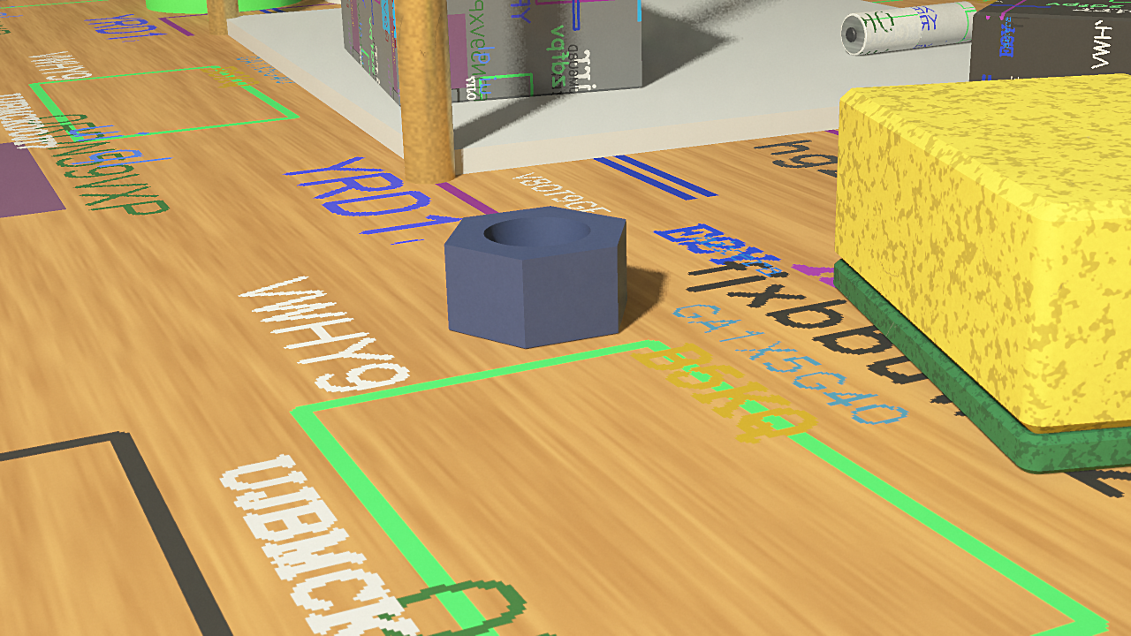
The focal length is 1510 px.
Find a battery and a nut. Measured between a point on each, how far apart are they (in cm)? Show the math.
Battery: pixel (907, 27), depth ≈ 52.0 cm
Nut: pixel (536, 277), depth ≈ 27.0 cm
Difference across the image ≈ 15.4 cm
Depth difference = 52.0 - 27.0 = 25.0 cm
Total distance = sqrt(difference across the image^2 + depth difference^2) = sqrt(15.4^2 + 25.0^2) = 29.4 cm
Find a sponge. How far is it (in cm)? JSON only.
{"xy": [999, 253], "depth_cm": 22.1}
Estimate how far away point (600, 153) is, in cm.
41.5
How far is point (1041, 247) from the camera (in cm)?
20.8
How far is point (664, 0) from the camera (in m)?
0.669
